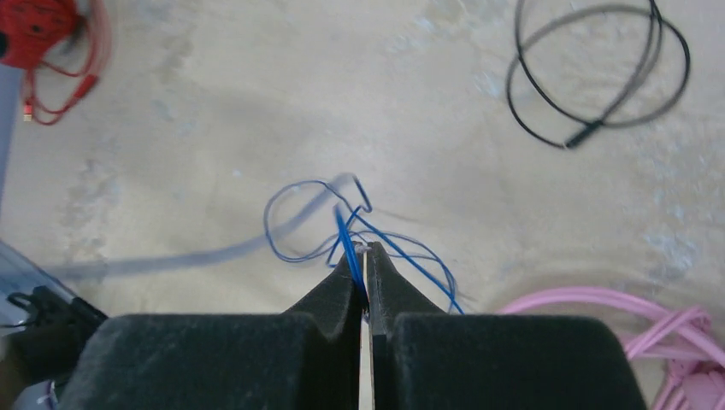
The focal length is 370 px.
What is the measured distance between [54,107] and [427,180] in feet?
1.669

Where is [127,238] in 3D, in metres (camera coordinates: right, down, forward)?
(-0.282, 0.032, 0.429)

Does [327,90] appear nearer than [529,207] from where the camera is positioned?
No

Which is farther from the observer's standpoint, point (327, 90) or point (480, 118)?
point (327, 90)

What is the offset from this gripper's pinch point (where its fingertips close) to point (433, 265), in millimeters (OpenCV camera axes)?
(51, 27, 139)

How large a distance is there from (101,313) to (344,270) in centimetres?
48.7

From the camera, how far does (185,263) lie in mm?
393

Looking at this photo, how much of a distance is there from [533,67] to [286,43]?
21.3 centimetres

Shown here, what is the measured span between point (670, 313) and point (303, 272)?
26.0 centimetres

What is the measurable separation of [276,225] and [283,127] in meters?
0.091

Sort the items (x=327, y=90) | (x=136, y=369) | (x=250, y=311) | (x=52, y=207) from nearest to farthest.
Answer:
(x=136, y=369) < (x=327, y=90) < (x=250, y=311) < (x=52, y=207)

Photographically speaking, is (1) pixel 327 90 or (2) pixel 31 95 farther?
(2) pixel 31 95

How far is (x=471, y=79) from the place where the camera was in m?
0.275

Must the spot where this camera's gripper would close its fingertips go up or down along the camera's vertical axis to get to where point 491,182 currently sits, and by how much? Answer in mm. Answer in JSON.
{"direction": "up", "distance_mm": 36}

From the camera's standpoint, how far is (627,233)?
23.8 centimetres

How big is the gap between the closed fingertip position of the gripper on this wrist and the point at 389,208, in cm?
15.5

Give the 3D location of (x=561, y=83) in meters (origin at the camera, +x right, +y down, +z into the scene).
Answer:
(0.131, -0.087, 0.252)

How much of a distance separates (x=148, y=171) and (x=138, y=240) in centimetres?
8.0

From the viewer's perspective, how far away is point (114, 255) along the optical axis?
1.443 ft

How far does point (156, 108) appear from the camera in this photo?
40.6 centimetres

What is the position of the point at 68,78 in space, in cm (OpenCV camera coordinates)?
(-38.3, -17.0, 46.7)

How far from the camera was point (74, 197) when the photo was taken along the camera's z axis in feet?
1.535

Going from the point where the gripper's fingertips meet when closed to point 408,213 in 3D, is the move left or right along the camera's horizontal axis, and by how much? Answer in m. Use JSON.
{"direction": "right", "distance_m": 0.032}

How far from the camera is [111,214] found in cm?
44.0

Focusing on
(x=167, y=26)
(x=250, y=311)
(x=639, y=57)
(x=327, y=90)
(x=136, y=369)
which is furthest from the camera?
(x=167, y=26)

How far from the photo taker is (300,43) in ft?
1.089

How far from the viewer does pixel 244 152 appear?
360 mm
